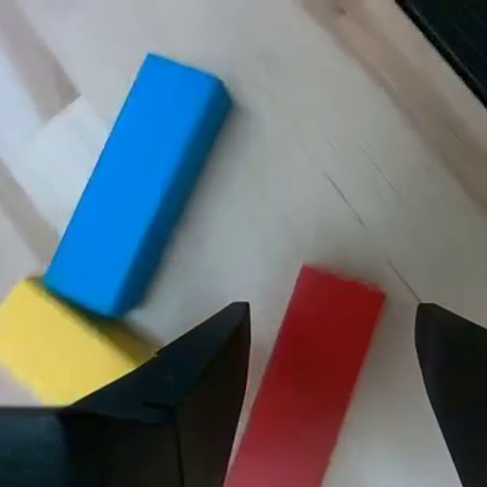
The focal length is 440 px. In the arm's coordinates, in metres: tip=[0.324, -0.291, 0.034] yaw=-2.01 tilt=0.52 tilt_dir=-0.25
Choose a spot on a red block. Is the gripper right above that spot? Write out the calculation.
Red block: pixel (313, 359)
Spot straight below the gripper: (337, 323)
Gap right in the image: about -0.007 m
Gap up in the image: about -0.009 m
Image right, in the arm's axes = (cos(yaw), sin(yaw)) = (cos(-2.01), sin(-2.01)) = (-0.425, -0.905)
Image up, in the arm's axes = (-sin(yaw), cos(yaw)) = (0.905, -0.425)
Move = gap right * image right + gap up * image up = -0.007 * (-0.425, -0.905) + (-0.009) * (0.905, -0.425) = (-0.005, 0.010) m
Target = tip + move = (0.324, -0.291) + (-0.005, 0.010) = (0.319, -0.281) m
Distance to move = sqrt((-0.005)^2 + 0.010^2) = 0.011 m
Lined up (within 0.02 m)? 0.011 < 0.02, so yes
